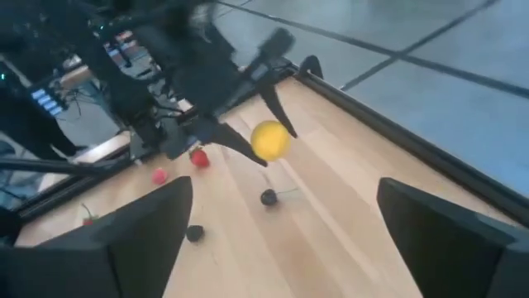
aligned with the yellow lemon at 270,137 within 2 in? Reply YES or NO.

YES.

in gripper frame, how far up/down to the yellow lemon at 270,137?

Down: 1.4 in.

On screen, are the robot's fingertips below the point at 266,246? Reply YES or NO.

NO.

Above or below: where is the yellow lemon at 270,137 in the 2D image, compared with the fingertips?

Above.

